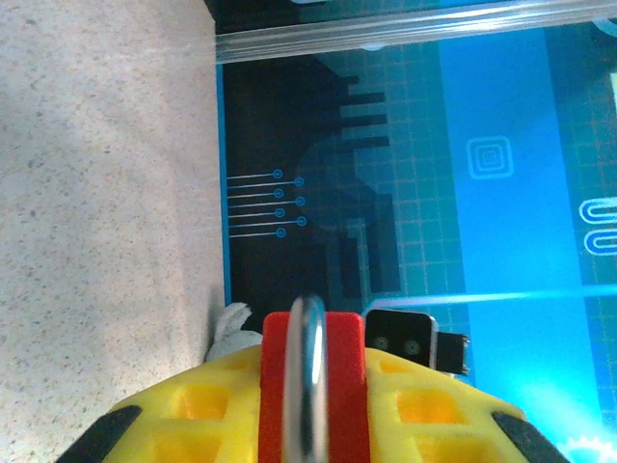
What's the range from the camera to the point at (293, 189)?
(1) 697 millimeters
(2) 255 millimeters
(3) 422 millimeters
(1) 697 millimeters
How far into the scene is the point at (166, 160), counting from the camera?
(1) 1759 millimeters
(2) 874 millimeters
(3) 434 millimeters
(3) 434 millimeters
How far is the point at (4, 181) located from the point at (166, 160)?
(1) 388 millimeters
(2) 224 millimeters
(2) 224 millimeters
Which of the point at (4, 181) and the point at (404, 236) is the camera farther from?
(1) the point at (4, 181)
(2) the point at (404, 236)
(2) the point at (404, 236)
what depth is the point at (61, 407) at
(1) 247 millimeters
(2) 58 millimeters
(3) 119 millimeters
(1) 247 millimeters
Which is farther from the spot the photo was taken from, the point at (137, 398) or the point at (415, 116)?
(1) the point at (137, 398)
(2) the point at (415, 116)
(2) the point at (415, 116)
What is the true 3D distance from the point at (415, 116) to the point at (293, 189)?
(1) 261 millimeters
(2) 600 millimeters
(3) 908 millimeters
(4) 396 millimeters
(1) 261 millimeters
